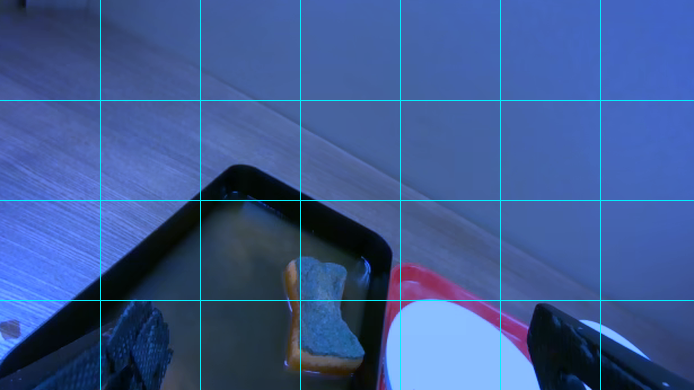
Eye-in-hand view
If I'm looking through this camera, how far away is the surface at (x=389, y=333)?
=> 12.9 inches, roughly.
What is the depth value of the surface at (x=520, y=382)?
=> That's 14.1 inches.
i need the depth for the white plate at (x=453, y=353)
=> The depth is 14.0 inches.
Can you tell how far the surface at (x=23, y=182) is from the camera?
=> Roughly 11.2 inches.
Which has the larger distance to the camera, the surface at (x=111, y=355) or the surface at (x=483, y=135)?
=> Farther: the surface at (x=483, y=135)
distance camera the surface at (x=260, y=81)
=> Somewhere near 23.1 inches.
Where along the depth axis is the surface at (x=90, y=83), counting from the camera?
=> The camera is 16.9 inches from the surface at (x=90, y=83).
